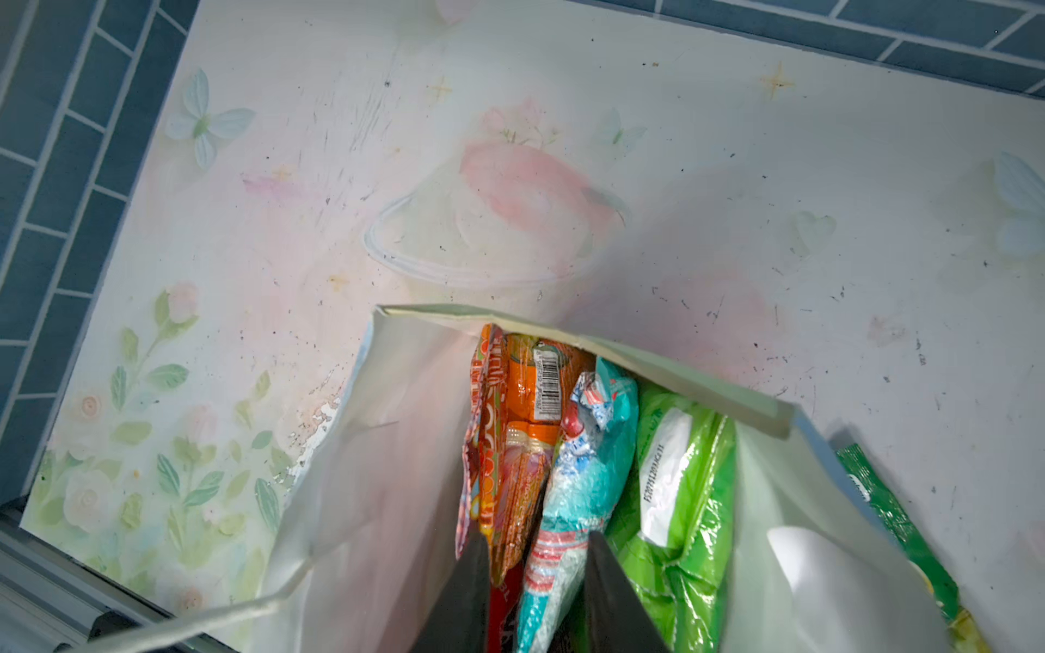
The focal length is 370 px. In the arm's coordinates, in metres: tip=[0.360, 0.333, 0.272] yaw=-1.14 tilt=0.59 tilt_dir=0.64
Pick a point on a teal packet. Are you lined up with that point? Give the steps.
Teal packet: at (588, 486)
Where the gripper would land: (566, 429)
Error right in the image ~ 0.016 m
Error up in the image ~ -0.002 m
Image right, in the arm's axes = (cos(yaw), sin(yaw)) = (cos(-1.14), sin(-1.14)) = (0.418, -0.909)
Image up, in the arm's axes = (-sin(yaw), cos(yaw)) = (0.909, 0.418)
Move = error right * image right + error up * image up = 0.016 * (0.418, -0.909) + (-0.002) * (0.909, 0.418) = (0.005, -0.015) m
Goal = tip + move = (0.360, 0.333) + (0.005, -0.015) = (0.365, 0.318) m
Length of the move = sqrt(0.005**2 + (-0.015)**2) = 0.016 m
Lined up (within 0.02 m)? 0.016 < 0.02, so yes
